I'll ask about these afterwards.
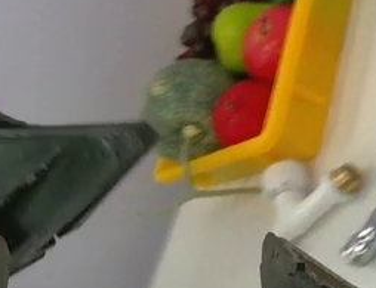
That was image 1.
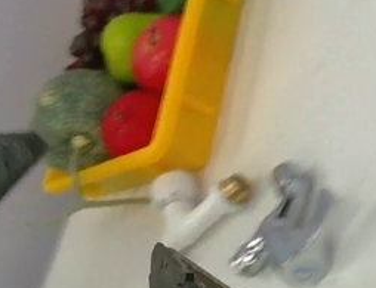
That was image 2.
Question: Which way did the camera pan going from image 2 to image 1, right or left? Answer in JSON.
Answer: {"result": "left"}

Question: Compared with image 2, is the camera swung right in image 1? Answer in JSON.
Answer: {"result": "no"}

